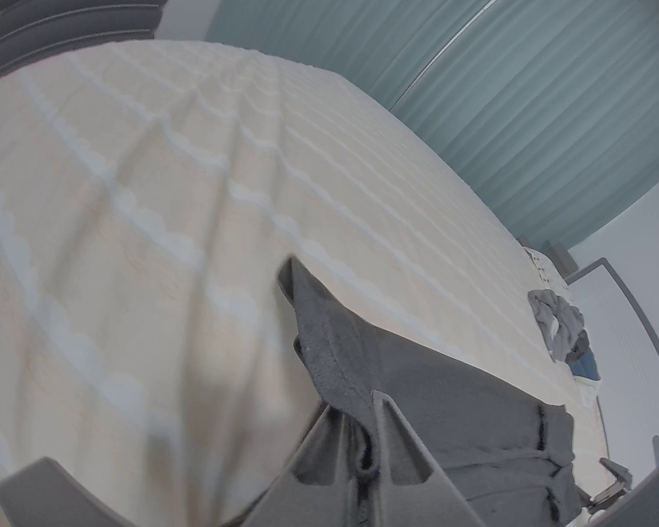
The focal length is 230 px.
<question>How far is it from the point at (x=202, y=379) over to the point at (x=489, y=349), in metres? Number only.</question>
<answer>0.31</answer>
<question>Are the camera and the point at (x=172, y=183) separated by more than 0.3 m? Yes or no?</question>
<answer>no</answer>
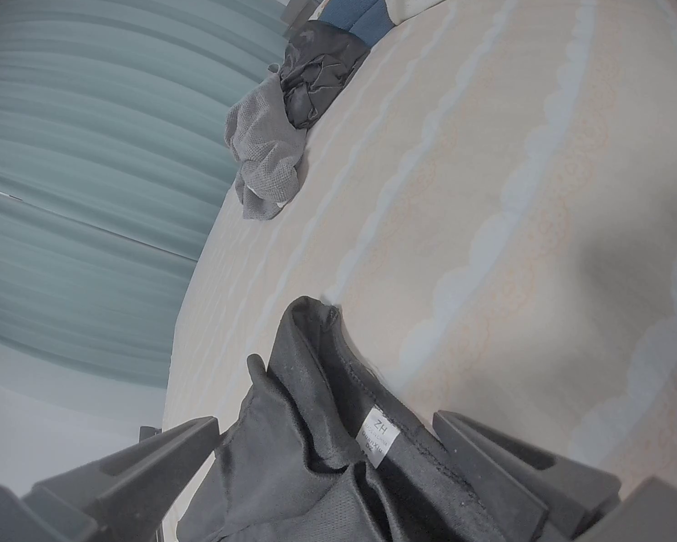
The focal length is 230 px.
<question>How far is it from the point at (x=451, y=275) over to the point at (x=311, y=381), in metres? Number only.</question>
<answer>0.09</answer>
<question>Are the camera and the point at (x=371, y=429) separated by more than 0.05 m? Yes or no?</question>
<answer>yes</answer>
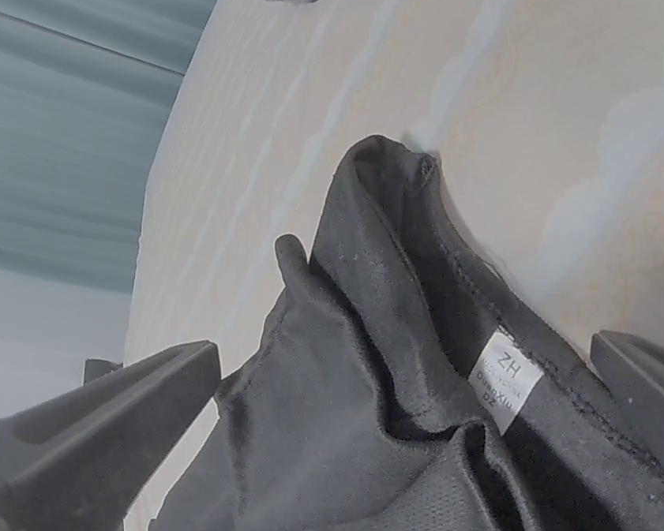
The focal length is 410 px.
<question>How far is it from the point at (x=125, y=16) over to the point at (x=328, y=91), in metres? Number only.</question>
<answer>1.53</answer>
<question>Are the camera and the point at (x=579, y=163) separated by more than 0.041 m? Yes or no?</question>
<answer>yes</answer>
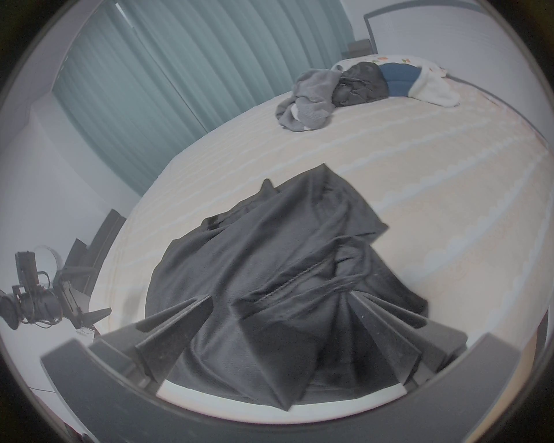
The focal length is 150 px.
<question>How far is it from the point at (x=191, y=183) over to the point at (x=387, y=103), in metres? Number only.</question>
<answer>0.60</answer>
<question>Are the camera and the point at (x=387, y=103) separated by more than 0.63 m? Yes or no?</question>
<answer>no</answer>
